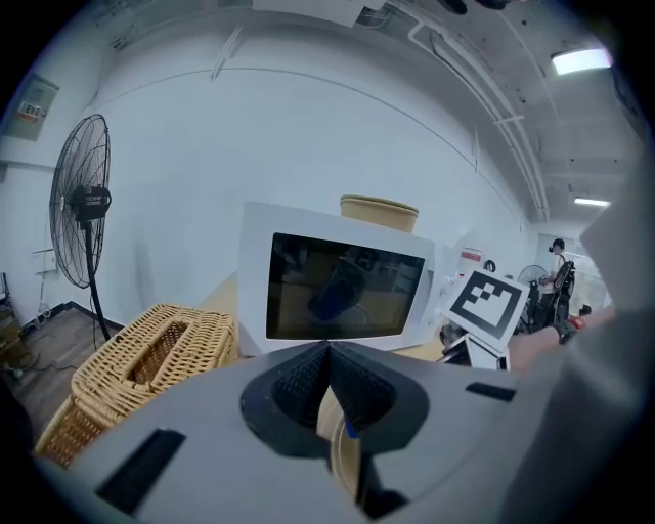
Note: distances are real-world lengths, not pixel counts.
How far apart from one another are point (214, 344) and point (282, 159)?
39.76 inches

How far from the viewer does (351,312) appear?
0.839ft

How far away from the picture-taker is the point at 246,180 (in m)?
0.785

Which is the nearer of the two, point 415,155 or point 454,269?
point 454,269

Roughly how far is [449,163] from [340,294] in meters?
1.883

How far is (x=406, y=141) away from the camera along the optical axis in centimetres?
102.1

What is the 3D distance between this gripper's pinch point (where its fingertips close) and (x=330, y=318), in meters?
0.143

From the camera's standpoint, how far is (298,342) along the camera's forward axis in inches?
9.47

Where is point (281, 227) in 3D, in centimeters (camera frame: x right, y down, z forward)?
(-6.1, -4.8, 19.6)

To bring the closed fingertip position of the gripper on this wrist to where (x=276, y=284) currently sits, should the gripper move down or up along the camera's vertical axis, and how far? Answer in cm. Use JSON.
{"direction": "up", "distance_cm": 2.5}

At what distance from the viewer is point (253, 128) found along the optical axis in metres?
0.737

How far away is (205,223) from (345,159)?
97.4 cm

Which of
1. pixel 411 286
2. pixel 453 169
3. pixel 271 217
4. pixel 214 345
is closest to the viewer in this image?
pixel 214 345

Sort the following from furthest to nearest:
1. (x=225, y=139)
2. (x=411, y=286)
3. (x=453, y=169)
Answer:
(x=453, y=169) > (x=225, y=139) > (x=411, y=286)

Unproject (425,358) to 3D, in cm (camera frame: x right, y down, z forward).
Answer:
(22.6, 22.1, 29.3)

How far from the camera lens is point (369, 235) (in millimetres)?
229

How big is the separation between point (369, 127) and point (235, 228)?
1.199 meters

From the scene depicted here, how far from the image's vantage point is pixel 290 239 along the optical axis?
203mm

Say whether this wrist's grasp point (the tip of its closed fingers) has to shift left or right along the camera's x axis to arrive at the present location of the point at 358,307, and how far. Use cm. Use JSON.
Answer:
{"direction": "right", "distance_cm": 4.4}

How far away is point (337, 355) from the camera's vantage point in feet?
0.301

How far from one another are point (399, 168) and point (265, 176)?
0.978 meters

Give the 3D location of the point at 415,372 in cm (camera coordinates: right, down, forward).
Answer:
(4.2, 5.2, 6.0)

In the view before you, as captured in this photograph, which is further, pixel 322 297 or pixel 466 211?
pixel 466 211

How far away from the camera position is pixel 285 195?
2.809 feet

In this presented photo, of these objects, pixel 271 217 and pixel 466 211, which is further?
pixel 466 211

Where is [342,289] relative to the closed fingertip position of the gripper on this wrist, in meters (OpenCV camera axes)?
(0.015, -0.014, 0.132)

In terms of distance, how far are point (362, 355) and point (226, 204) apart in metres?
1.012
